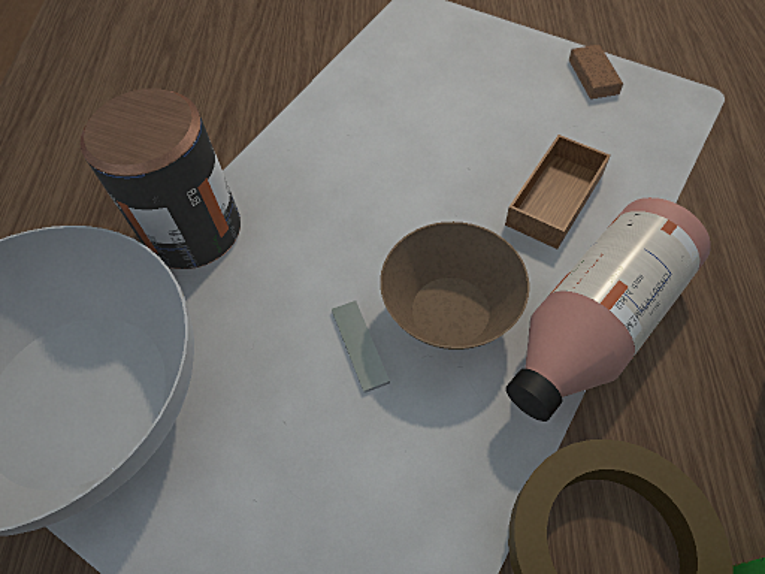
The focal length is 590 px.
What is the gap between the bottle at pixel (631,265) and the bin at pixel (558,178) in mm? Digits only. 24
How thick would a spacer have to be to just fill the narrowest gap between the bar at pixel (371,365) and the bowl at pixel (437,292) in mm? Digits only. 26
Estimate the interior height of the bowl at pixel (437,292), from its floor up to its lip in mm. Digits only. 39
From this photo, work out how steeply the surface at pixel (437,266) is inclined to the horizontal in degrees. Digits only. 60
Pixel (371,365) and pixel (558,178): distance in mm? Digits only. 216
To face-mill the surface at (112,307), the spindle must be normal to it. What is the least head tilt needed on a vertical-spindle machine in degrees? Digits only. 43
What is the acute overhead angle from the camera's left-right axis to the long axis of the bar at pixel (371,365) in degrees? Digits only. 69
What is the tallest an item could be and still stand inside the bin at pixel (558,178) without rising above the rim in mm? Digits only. 20
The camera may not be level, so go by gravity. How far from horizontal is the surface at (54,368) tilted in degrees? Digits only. 0
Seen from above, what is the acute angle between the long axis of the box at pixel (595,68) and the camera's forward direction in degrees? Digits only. 7
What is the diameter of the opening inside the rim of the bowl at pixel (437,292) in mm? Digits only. 92
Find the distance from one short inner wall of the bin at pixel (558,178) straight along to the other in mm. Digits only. 81
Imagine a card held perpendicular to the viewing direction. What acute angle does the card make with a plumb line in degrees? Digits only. 59
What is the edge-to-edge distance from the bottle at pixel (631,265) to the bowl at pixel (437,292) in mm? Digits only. 6
